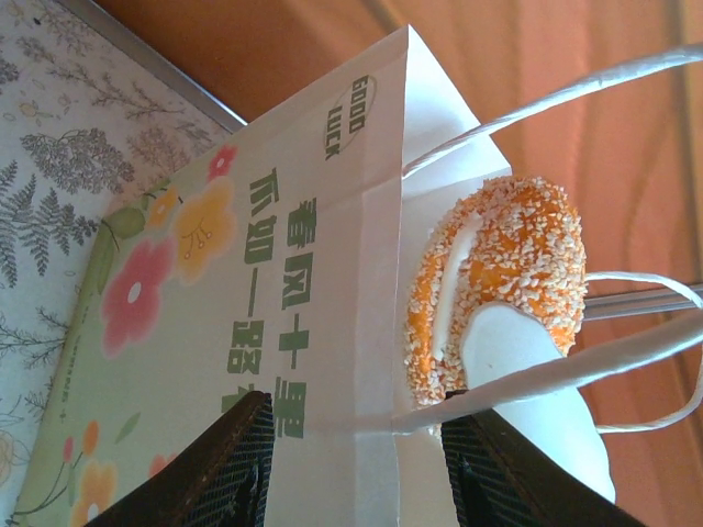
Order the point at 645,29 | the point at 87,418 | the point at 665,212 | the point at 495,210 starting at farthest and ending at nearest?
the point at 665,212, the point at 645,29, the point at 87,418, the point at 495,210

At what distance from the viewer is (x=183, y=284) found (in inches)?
7.91

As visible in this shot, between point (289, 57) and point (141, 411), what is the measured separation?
0.348 m

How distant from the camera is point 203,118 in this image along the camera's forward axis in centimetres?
41.4

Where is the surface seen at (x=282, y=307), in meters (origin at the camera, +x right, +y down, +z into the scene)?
(-0.024, 0.016, 0.150)

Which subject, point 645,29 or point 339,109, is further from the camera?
point 645,29

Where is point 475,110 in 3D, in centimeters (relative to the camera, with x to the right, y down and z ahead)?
(13.4, -16.6, 46.5)

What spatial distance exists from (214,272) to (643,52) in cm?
43.1

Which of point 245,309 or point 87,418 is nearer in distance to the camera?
point 245,309

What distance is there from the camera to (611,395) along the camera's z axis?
0.800 meters

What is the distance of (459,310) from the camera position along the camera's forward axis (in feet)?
0.499

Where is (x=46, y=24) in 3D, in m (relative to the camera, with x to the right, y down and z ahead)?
(-0.225, -0.175, 0.312)

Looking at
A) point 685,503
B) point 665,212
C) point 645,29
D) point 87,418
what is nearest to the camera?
point 87,418

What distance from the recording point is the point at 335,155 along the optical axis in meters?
0.158

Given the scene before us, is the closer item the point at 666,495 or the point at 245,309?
the point at 245,309

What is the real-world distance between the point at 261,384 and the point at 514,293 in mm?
92

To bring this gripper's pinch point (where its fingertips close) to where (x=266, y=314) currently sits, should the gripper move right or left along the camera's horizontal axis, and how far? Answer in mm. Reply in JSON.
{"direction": "left", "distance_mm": 33}

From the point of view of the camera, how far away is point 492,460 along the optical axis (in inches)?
2.53

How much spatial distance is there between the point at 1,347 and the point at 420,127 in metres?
0.270

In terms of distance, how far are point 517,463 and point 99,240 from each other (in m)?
0.317

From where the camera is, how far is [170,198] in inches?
9.59

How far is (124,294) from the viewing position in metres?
0.236

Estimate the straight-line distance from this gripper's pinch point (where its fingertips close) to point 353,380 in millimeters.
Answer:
23

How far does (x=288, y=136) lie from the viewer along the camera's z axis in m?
0.186

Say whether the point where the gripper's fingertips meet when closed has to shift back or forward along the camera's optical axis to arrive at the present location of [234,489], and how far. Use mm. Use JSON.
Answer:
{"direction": "back", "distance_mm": 27}

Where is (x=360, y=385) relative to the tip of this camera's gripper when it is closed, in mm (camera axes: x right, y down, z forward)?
(1, 0, 20)

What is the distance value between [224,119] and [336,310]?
1.228 feet
